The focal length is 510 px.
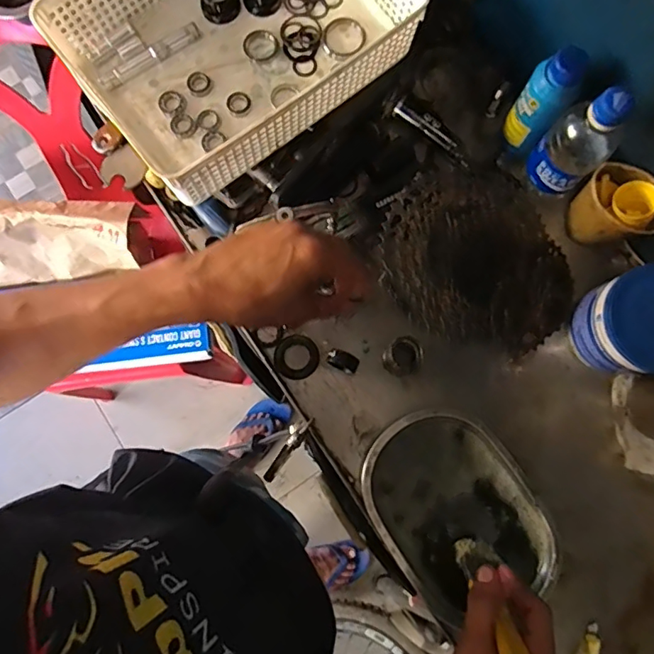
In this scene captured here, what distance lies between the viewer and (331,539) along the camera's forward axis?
131.9cm

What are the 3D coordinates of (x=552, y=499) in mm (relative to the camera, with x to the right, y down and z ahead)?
(248, 188, 561)

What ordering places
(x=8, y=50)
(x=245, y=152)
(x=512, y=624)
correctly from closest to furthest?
(x=512, y=624) → (x=245, y=152) → (x=8, y=50)

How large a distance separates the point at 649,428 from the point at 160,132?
0.617 metres

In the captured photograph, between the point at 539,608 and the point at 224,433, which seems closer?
the point at 539,608

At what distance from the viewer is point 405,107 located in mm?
585

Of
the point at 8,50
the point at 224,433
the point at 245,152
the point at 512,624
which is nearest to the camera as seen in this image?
the point at 512,624

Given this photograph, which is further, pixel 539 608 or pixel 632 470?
pixel 632 470

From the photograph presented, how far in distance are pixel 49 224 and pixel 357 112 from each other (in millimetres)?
567

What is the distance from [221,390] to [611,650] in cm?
107.9

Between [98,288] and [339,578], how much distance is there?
1.144 metres

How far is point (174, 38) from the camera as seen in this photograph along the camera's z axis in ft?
1.865

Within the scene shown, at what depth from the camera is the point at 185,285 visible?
0.356m

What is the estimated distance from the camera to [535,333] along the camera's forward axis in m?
0.564

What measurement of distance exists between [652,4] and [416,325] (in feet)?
1.128

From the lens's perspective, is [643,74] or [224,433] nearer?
[643,74]

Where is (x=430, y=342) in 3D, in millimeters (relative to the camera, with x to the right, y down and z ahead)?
(114, 18, 566)

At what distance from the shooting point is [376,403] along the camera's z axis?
0.557 meters

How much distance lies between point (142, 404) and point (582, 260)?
1192mm

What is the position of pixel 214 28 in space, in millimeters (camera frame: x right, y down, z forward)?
(-128, -342, 585)

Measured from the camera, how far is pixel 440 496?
0.536 meters

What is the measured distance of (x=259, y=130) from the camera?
0.495m

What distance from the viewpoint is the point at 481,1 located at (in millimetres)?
556
